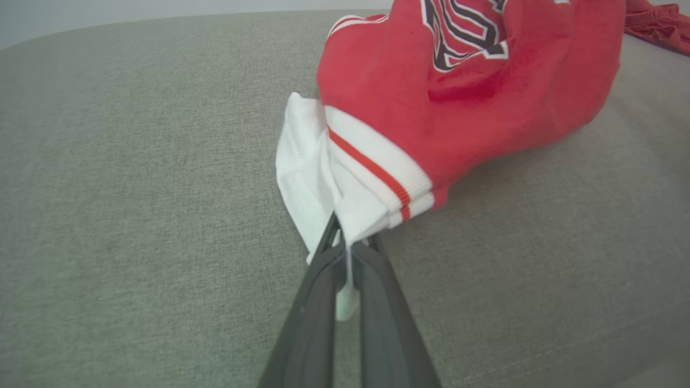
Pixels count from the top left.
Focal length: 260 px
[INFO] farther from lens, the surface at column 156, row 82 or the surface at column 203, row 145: The surface at column 156, row 82
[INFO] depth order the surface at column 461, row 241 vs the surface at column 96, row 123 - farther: The surface at column 96, row 123
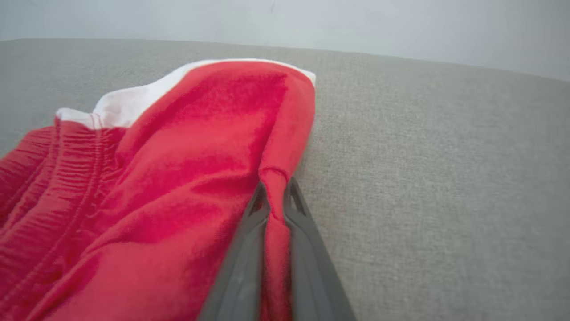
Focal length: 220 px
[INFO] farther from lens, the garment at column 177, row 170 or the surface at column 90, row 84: The surface at column 90, row 84
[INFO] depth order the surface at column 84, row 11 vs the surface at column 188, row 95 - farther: The surface at column 84, row 11
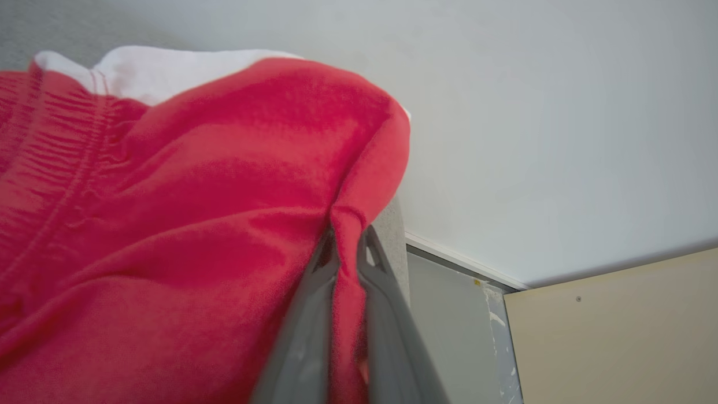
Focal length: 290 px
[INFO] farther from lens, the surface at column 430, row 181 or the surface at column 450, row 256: The surface at column 450, row 256
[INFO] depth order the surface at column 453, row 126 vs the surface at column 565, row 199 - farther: The surface at column 565, row 199
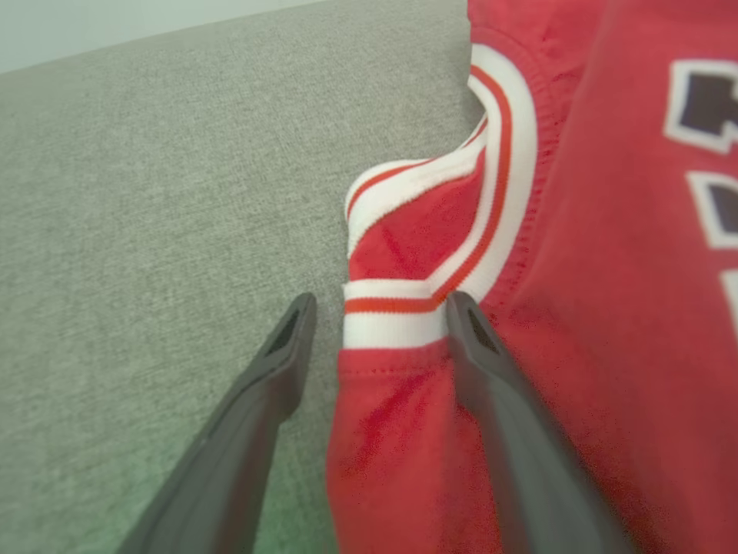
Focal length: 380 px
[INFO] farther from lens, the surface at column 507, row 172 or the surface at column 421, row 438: The surface at column 507, row 172
